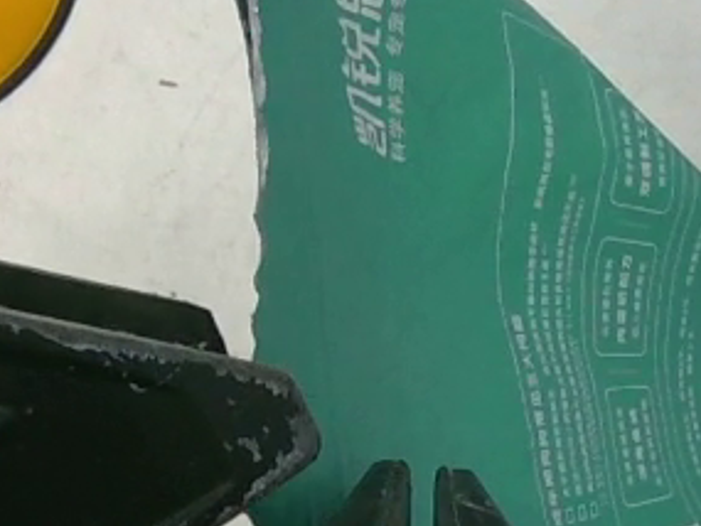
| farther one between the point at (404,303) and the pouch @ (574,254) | The pouch @ (574,254) |
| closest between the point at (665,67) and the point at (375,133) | The point at (375,133) |
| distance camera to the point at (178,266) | 57 centimetres |
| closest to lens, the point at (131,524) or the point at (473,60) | The point at (131,524) |
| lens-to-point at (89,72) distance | 61 centimetres |
